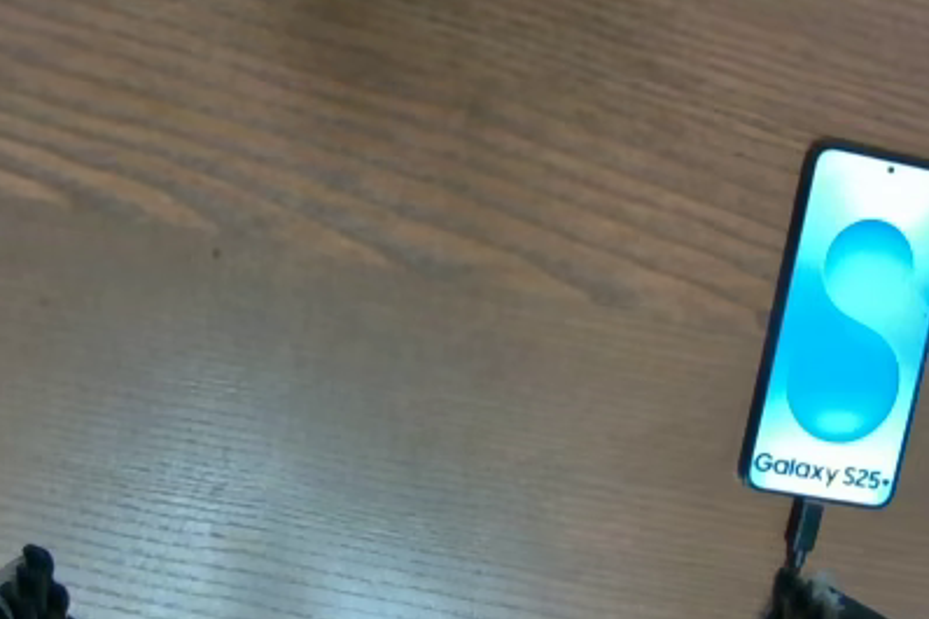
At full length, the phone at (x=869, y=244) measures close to 0.16 m.
